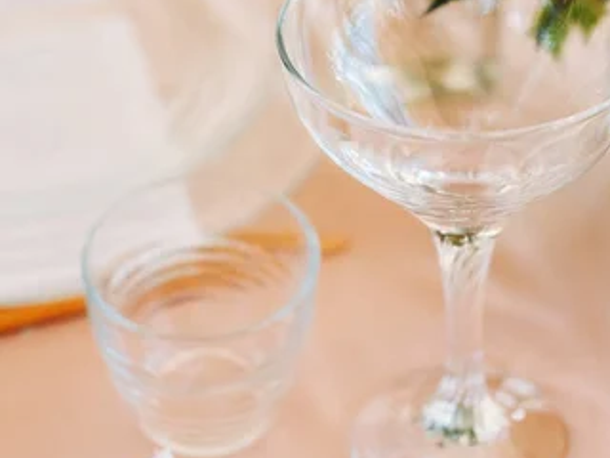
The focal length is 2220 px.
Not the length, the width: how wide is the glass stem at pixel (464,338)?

1.0 cm

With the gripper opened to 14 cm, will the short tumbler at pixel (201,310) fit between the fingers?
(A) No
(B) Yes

B

